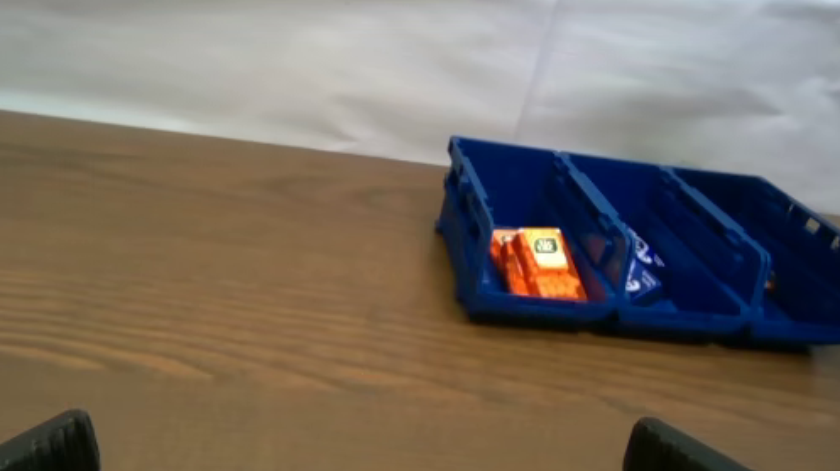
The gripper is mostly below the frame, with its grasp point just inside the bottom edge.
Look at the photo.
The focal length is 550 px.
If I wanted my jaws lined up with the blue tray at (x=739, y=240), how far would I slide sideways? [centimeters] Roughly is fine. Number only. Use signs: + is right. +26
how much further does the gripper need to advance to be level with the blue tray
[centimeters] Roughly is fine. Number only. 30
